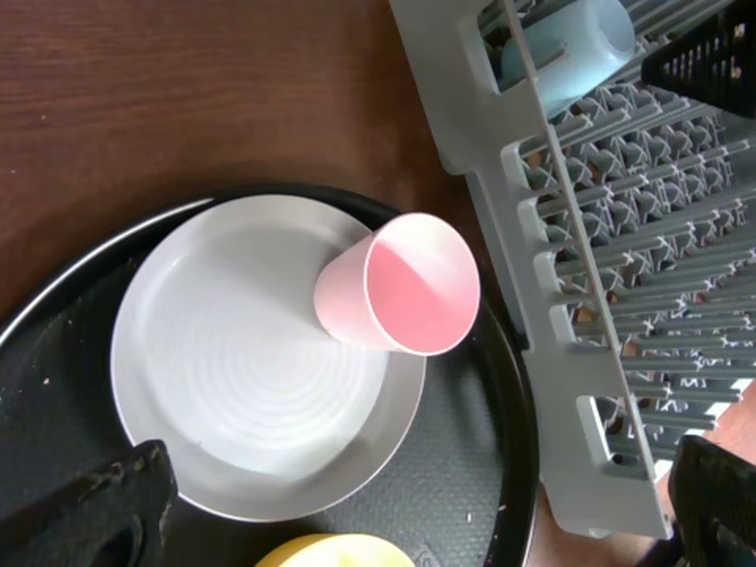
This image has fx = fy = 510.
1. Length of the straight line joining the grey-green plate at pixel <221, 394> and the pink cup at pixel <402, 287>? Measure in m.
The segment joining the grey-green plate at pixel <221, 394> and the pink cup at pixel <402, 287> has a length of 0.123 metres.
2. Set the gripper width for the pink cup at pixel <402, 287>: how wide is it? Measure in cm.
For the pink cup at pixel <402, 287>, the width is 9.8 centimetres.
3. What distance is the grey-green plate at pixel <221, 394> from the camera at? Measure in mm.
The estimated depth of the grey-green plate at pixel <221, 394> from the camera is 290 millimetres.
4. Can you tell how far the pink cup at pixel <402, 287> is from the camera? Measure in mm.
Along the camera's viewing axis, the pink cup at pixel <402, 287> is 323 millimetres out.
